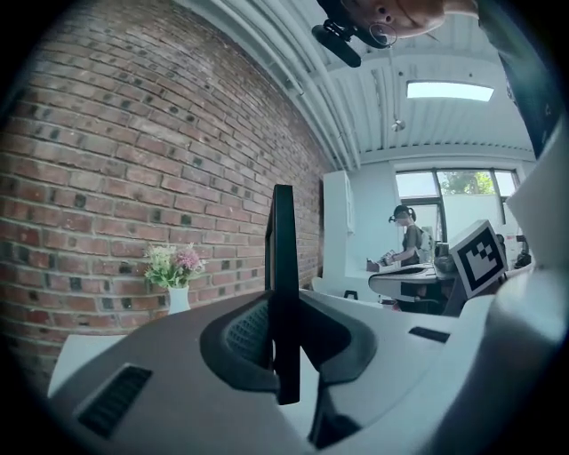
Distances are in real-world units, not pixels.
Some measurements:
Measure how far the spot at [198, 304] and the spot at [347, 235] are from each other. 56.1 in
Measure how far the spot at [171, 236] and the spot at [387, 171] are from each other. 130.1 in
Measure how far the spot at [262, 120] and the spot at [204, 136] are from each other. 20.2 in
Let me know the depth of the spot at [198, 304]. 17.9 in
Which is at less depth: the spot at [171, 236] or the spot at [347, 235]? The spot at [171, 236]
How far away from the viewer does the spot at [204, 136] sit? 19.2 in
Checking: how far is the spot at [262, 120] from my camera right now? 31.7 in
Which is more close to camera, the spot at [339, 251] or the spot at [387, 171]? The spot at [339, 251]
